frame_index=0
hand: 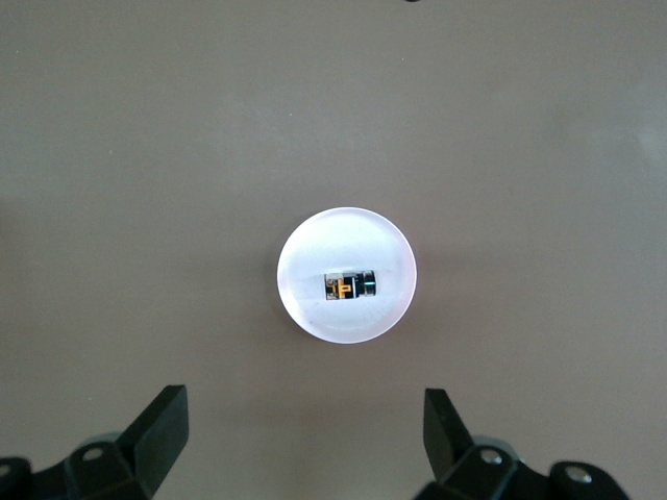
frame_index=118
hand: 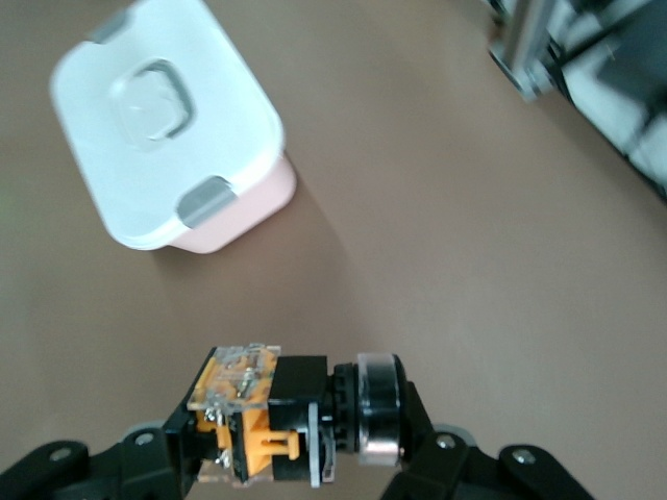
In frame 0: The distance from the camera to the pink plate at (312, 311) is 55.8 centimetres.
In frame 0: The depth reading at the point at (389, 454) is 59.0 centimetres.
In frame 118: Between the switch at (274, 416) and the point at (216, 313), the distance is 48.1 centimetres.
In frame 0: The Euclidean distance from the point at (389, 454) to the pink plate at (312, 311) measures 24.5 centimetres.
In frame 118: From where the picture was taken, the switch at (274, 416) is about 11.6 centimetres away.
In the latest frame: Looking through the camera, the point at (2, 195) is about 71.2 centimetres away.
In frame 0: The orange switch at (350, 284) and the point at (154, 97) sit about 35.0 centimetres from each other.
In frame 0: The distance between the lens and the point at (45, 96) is 51.4 centimetres.
